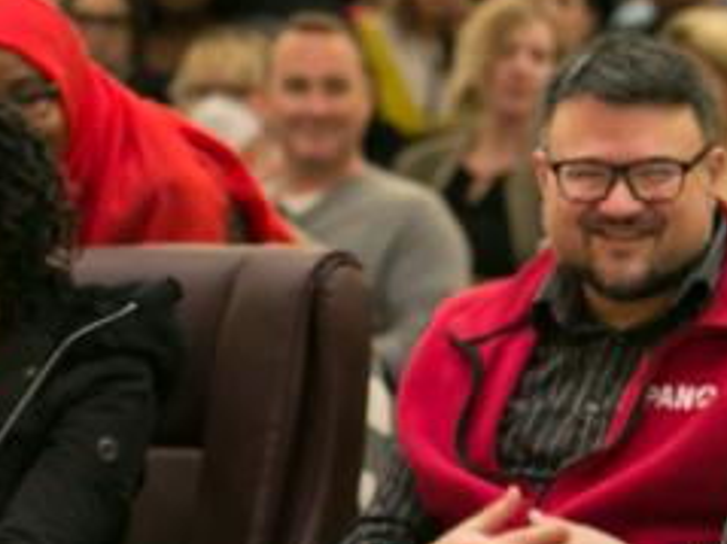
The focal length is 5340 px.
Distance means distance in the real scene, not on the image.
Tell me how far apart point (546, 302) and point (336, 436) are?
2.00 ft

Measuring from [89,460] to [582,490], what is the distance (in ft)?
1.80

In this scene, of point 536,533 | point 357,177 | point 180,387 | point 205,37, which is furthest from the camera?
point 205,37

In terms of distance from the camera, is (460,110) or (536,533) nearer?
(536,533)

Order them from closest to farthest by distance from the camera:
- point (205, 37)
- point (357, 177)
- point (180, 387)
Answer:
point (180, 387) < point (357, 177) < point (205, 37)

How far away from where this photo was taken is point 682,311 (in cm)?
578

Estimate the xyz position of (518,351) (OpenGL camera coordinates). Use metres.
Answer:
(0.17, -0.09, -5.93)

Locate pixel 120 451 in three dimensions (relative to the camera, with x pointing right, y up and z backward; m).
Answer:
(-0.27, -0.20, -5.93)

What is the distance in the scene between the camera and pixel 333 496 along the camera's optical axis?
6.46 metres

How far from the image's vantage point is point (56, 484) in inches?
229

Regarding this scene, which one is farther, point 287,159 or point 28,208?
point 287,159

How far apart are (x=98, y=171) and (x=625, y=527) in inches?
83.5

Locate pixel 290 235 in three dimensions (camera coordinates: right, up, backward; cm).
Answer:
(-11, 6, -811)

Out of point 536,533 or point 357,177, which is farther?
point 357,177

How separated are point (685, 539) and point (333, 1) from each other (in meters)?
9.36

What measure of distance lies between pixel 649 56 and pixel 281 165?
3.94 meters

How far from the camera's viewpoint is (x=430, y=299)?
9078mm

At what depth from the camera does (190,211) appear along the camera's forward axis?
7.71 meters

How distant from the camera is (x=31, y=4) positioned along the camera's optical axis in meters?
7.73

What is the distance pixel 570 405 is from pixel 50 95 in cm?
199

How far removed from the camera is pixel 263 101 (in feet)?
37.2

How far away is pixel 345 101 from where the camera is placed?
9.60m

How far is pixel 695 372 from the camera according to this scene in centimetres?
576
